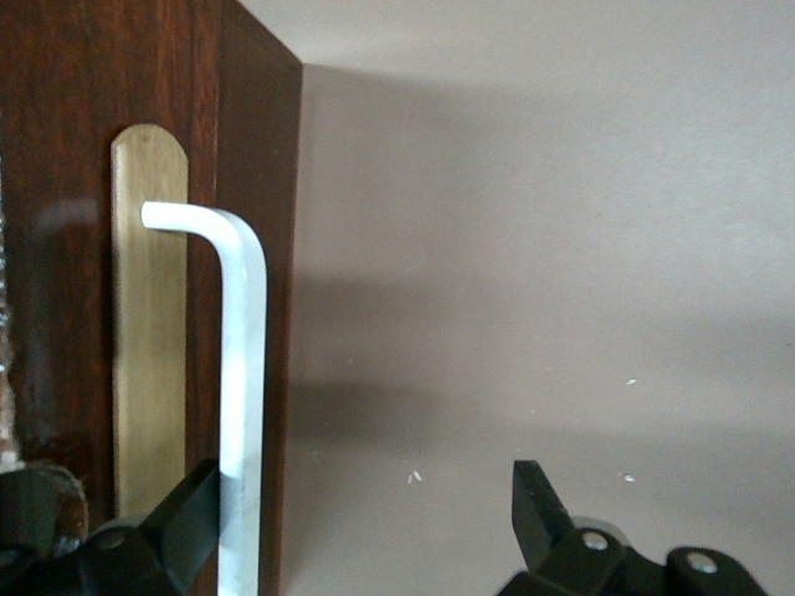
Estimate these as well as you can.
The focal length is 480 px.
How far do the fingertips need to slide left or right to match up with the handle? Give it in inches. 1.4 to the left
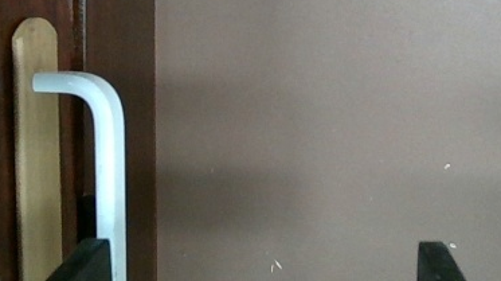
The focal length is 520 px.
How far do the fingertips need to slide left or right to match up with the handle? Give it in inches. 2.7 to the left
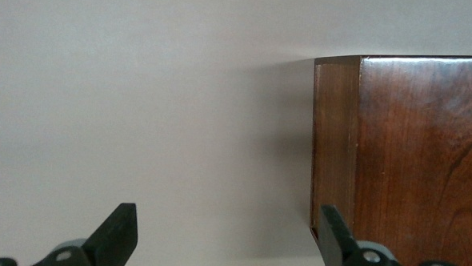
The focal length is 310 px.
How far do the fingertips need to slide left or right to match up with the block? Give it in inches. 8.5 to the right
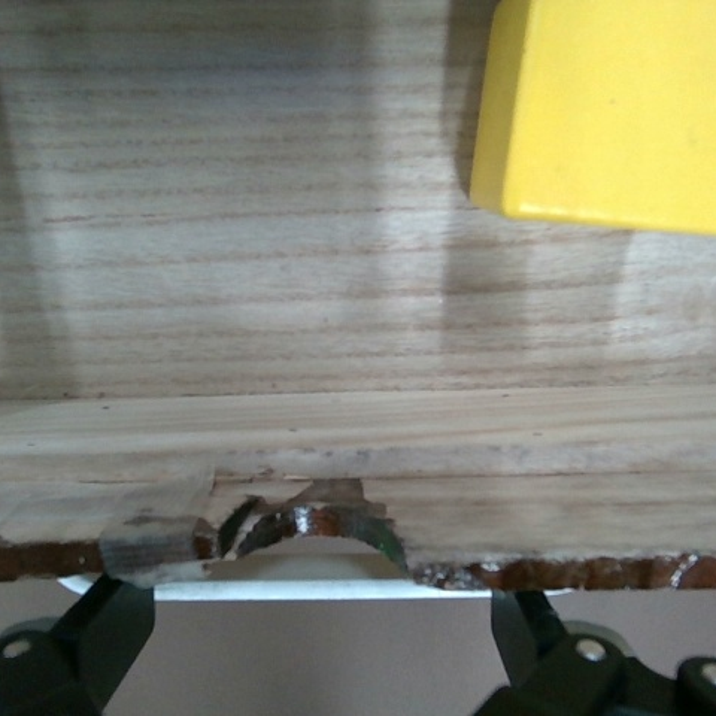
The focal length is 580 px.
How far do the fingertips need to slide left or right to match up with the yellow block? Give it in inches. 2.4 to the right
